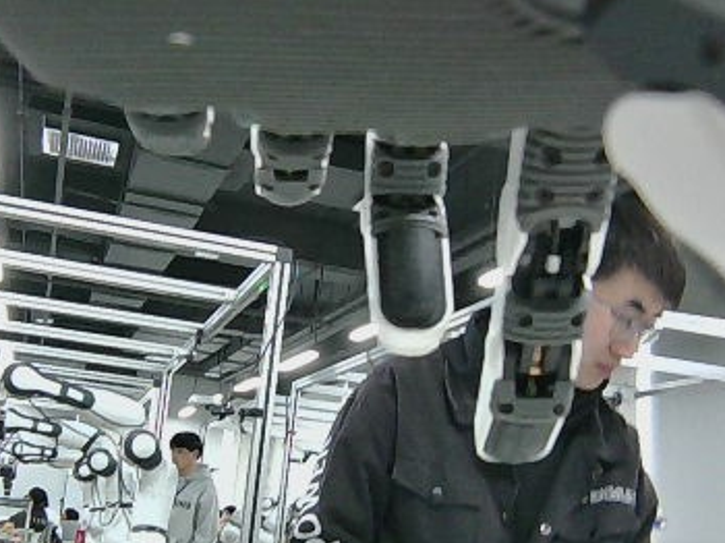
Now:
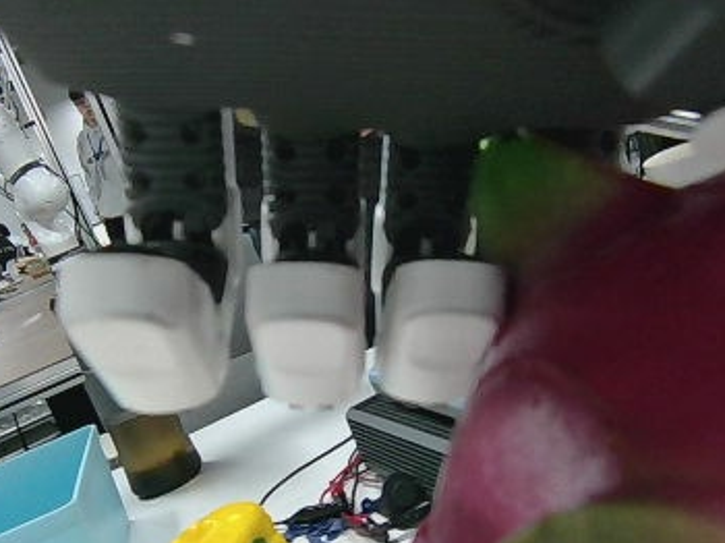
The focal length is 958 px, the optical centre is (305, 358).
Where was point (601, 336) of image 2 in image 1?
out of view
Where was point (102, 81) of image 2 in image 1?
on the gripper
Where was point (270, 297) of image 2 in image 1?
out of view
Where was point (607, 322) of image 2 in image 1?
out of view
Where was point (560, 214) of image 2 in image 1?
out of view
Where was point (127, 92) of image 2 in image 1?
on the gripper
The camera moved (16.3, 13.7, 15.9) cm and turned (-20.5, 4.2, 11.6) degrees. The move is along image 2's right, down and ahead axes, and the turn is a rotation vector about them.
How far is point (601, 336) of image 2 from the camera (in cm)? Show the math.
Same point in image 1: out of view, so can't triangulate
Estimated depth ≈ 10.3 cm
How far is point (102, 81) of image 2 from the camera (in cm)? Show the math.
Same point in image 1: it moves with the camera, so can't triangulate
Estimated depth ≈ 9.3 cm
